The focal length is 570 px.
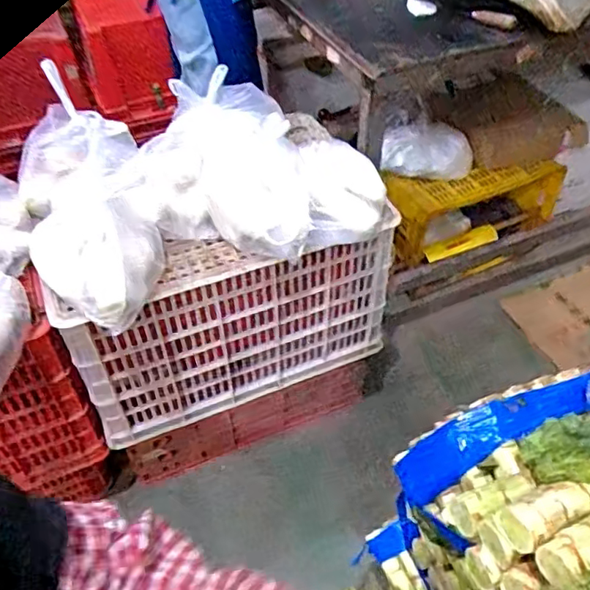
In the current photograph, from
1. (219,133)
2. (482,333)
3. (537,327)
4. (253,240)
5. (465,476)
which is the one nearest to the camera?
(465,476)

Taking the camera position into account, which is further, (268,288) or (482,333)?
(482,333)

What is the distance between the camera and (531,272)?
2289mm

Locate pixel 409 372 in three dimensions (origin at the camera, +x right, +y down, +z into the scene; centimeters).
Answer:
(36.5, 24.6, 180.9)

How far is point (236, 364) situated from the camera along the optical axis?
4.039 feet

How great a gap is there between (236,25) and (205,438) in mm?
1355

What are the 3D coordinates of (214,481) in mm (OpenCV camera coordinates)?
(-215, 500, 1524)

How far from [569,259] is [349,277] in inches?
55.88

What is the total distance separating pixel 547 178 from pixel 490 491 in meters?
1.622

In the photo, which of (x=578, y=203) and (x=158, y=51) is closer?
(x=158, y=51)

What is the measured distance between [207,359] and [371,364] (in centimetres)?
54.2

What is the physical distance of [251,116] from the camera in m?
1.238

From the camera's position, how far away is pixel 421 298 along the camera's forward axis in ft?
6.689

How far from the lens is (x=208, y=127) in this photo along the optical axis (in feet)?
3.775

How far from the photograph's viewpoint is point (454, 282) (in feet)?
7.041

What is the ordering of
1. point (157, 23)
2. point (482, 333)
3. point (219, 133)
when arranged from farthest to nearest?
point (482, 333) > point (157, 23) > point (219, 133)

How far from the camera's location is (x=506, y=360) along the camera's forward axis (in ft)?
5.676

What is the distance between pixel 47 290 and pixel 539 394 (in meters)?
0.776

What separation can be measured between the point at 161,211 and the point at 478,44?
83.9cm

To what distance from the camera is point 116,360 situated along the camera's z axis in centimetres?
104.5

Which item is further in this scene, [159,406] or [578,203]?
[578,203]

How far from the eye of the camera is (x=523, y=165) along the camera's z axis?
75.83 inches

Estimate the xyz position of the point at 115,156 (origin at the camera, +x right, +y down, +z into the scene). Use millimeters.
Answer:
(-319, -247, 1008)
